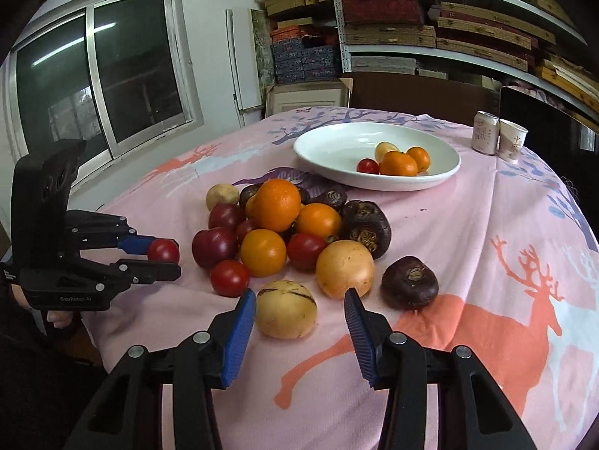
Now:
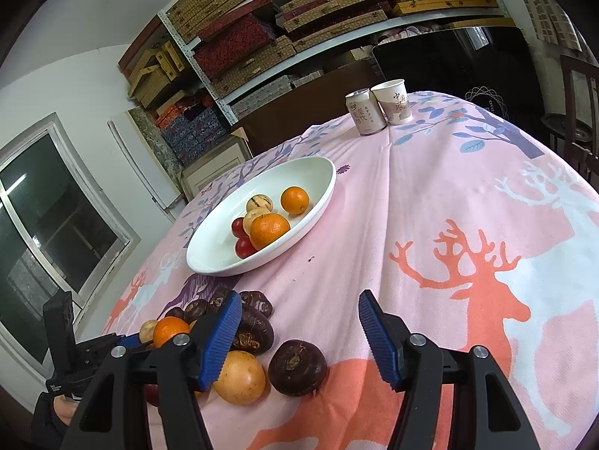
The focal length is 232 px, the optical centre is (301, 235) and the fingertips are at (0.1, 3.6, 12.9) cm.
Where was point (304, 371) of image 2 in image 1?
[420, 287]
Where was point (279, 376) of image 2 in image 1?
[399, 281]
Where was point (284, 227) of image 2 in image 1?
[414, 171]
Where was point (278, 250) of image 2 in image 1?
[399, 186]
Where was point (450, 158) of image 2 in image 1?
[541, 209]
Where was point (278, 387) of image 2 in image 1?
[389, 292]
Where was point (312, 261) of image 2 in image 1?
[424, 211]
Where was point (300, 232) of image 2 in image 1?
[420, 184]
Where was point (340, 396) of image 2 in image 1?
[443, 322]
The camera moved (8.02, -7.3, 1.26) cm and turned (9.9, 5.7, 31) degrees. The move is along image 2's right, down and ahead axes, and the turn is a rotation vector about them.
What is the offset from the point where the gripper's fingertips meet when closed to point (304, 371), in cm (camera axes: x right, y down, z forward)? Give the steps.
Match in image 1: (420, 287)
Lens distortion: too large to triangulate
Depth ≈ 12.8 cm
Right of the camera ≈ 0.2 cm
Down from the camera ≈ 8.5 cm
From the fingertips = (right, down, depth) − fingertips = (0.2, 8.5, 12.8) − (0.1, 3.6, 12.9) = (0.1, 4.9, -0.1) cm
Between the fingers? no
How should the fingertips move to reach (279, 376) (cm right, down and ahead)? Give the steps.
Match in image 1: (399, 281)
Lens distortion: too large to triangulate
Depth ≈ 13.3 cm
Right of the camera ≈ -1.4 cm
Down from the camera ≈ 9.4 cm
From the fingertips = (right, down, depth) − fingertips = (-1.4, 9.4, 13.3) − (0.1, 3.6, 12.9) = (-1.5, 5.8, 0.4) cm
Between the fingers? no
